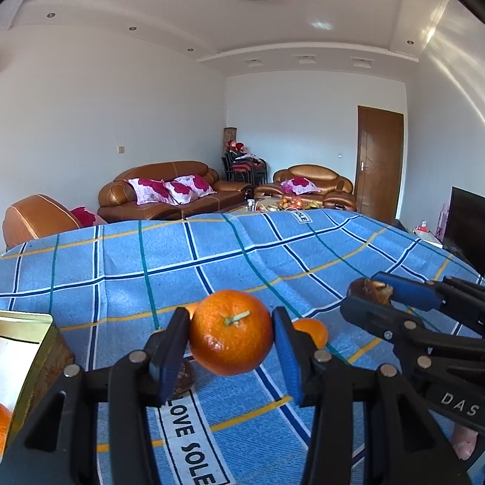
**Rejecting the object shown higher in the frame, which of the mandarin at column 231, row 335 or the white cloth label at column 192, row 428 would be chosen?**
the white cloth label

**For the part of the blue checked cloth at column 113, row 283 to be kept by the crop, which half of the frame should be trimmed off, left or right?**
right

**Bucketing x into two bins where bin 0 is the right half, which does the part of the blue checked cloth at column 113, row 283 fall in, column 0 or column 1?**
column 1

